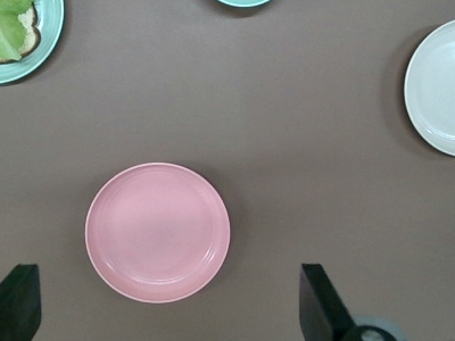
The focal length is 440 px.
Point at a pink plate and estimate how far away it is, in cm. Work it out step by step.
Position in the image: (159, 231)
Opposite edges: (84, 233), (230, 233)
Size in the image = 230 − 84 = 146 px
Actual size ≈ 19.9 cm
Distance = focal length × actual size ÷ size in the image = 440 × 19.9 ÷ 146 = 60.0 cm
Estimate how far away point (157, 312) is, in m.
0.635
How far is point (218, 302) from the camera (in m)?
0.637
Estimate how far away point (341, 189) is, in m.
0.632
